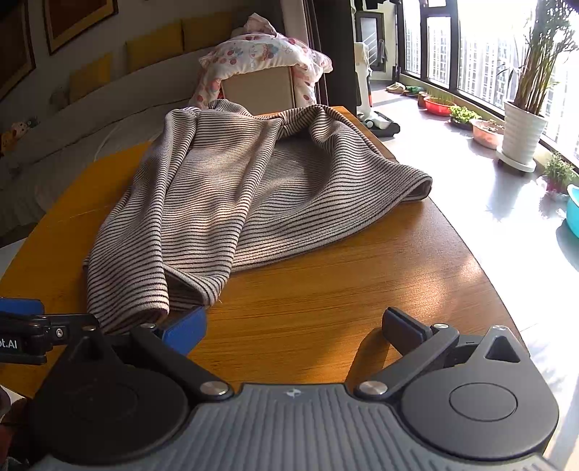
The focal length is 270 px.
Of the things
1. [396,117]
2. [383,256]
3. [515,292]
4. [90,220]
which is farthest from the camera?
[396,117]

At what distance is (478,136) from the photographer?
1.564 m

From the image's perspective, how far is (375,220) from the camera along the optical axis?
211 mm

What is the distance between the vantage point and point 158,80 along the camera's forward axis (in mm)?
1229

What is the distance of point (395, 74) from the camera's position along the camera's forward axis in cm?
307.9

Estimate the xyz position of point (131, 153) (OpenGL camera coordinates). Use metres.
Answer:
(-0.333, 0.190, -0.461)

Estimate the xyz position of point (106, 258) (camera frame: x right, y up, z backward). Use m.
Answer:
(-0.142, -0.009, -0.170)

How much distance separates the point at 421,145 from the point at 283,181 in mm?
1699

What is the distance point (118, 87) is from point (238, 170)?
1.662 meters

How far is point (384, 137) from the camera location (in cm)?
168.5

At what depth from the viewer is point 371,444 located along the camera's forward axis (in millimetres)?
39

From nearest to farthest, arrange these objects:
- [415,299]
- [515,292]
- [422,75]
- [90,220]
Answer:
[415,299], [90,220], [515,292], [422,75]

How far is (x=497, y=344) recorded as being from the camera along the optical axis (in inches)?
2.77

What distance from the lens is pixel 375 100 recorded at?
2.478 meters

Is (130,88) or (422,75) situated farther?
(422,75)

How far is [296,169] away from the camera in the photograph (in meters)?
0.291

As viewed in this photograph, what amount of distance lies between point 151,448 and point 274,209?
21.2 centimetres

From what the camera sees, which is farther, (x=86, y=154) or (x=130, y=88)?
(x=130, y=88)

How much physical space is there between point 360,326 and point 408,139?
73.23 inches

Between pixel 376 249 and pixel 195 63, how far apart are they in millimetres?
1567

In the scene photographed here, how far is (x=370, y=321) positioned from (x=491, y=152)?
2051 mm

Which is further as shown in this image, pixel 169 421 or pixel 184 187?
pixel 184 187

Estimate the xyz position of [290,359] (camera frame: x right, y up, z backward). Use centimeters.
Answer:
(-0.2, -6.4, -14.4)
